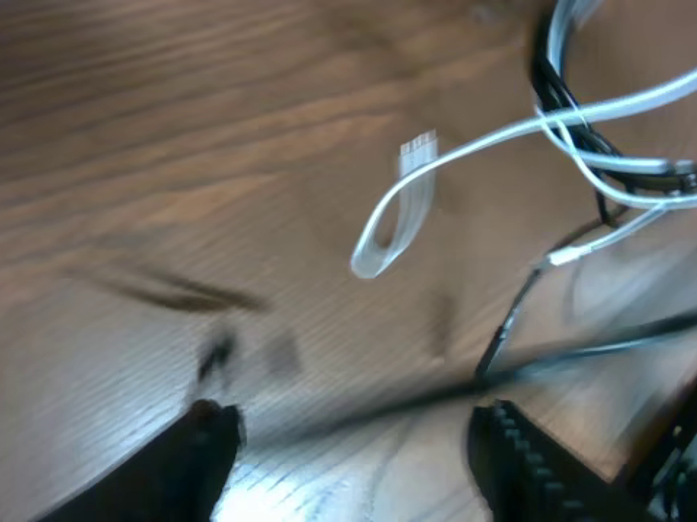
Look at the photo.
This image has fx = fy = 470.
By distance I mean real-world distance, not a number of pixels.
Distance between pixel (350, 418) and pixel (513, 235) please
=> 19.1 centimetres
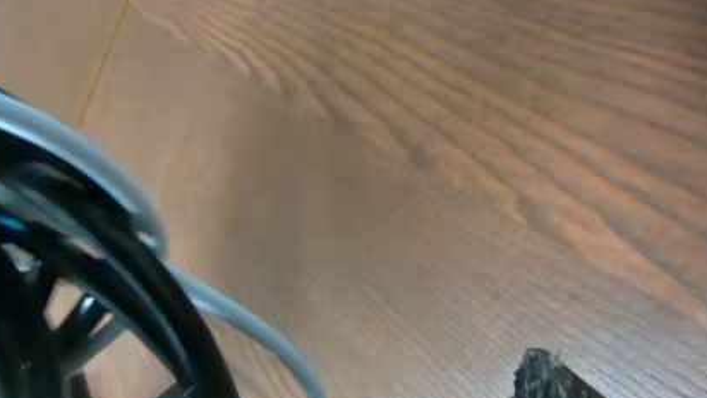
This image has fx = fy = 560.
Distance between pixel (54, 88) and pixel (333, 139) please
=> 62.3 centimetres
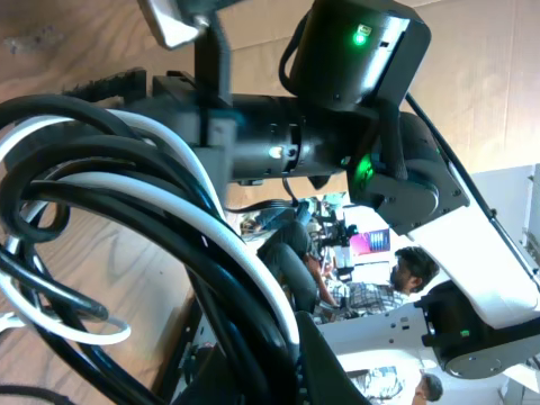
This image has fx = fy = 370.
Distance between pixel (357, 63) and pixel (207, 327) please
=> 52.0 centimetres
